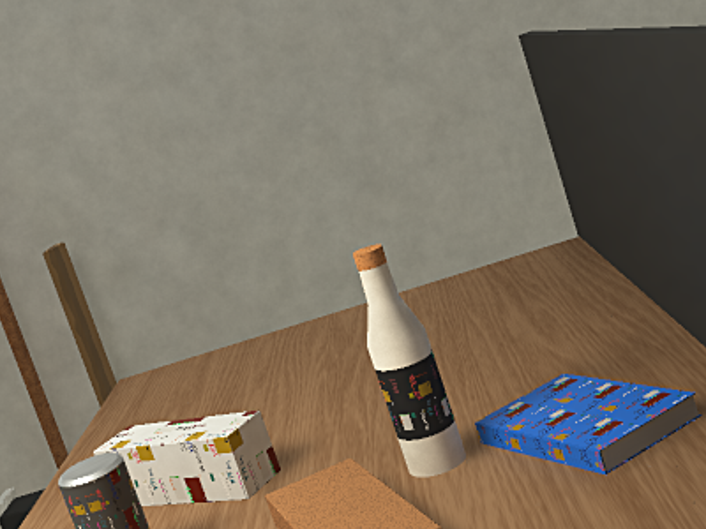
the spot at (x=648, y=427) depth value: 103.1 cm
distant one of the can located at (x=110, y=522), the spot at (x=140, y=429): the spot at (x=140, y=429)
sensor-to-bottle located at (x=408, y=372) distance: 109.6 cm
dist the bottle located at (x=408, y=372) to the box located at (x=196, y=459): 28.1 cm
